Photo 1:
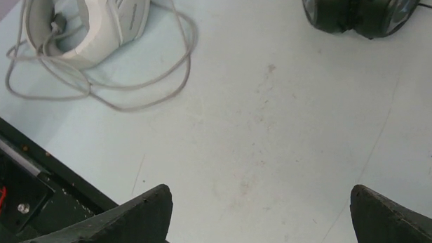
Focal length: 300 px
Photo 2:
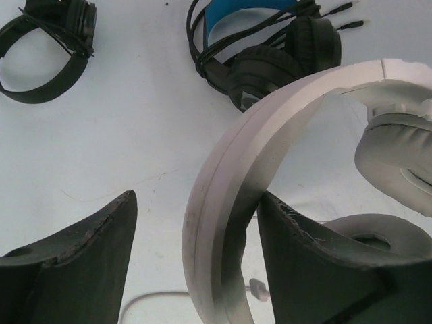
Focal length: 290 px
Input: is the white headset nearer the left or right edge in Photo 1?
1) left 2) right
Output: 1) left
